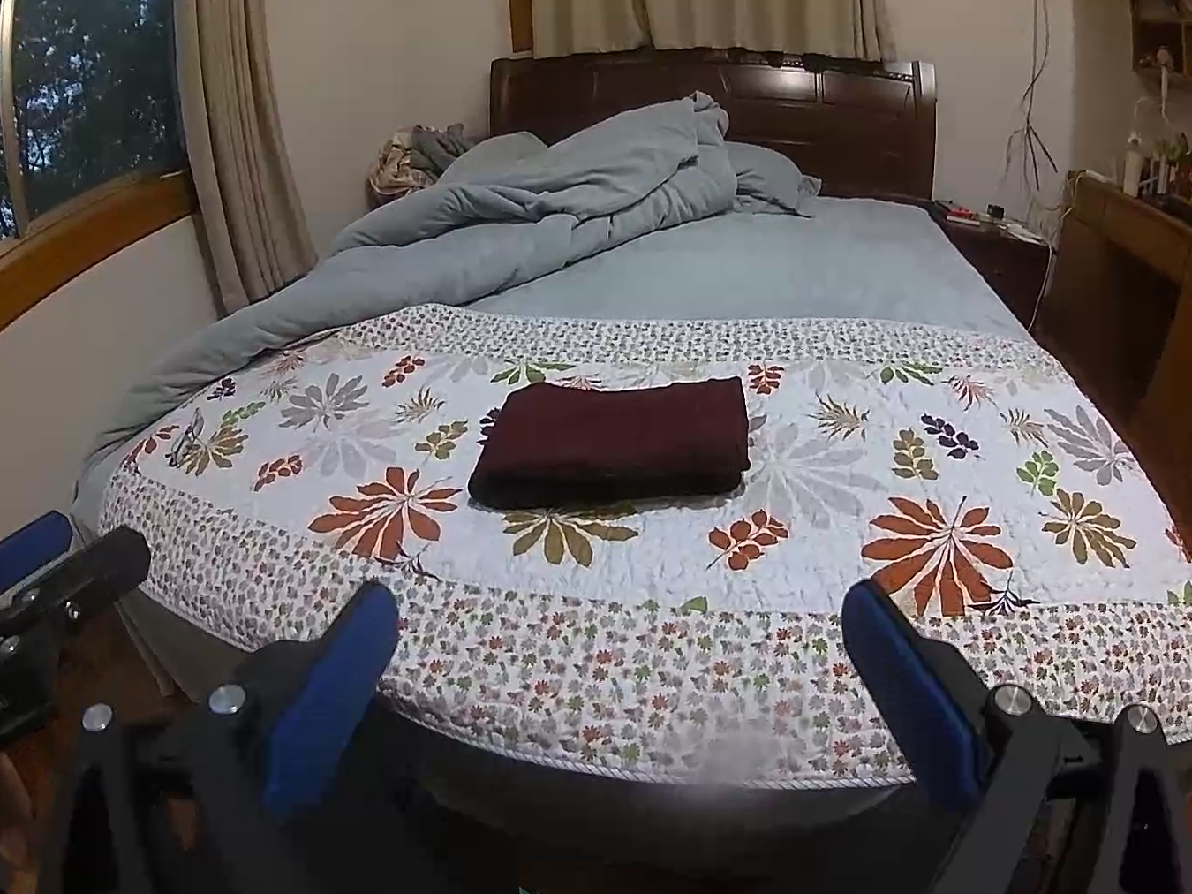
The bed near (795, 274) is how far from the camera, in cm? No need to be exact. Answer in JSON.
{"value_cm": 112}
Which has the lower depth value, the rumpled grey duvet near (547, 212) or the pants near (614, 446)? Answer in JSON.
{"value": "pants"}
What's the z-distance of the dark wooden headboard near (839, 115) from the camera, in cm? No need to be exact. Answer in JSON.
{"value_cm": 164}
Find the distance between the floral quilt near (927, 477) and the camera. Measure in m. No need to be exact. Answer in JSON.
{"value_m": 0.56}
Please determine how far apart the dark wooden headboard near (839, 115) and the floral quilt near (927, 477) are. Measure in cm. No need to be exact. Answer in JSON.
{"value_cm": 171}
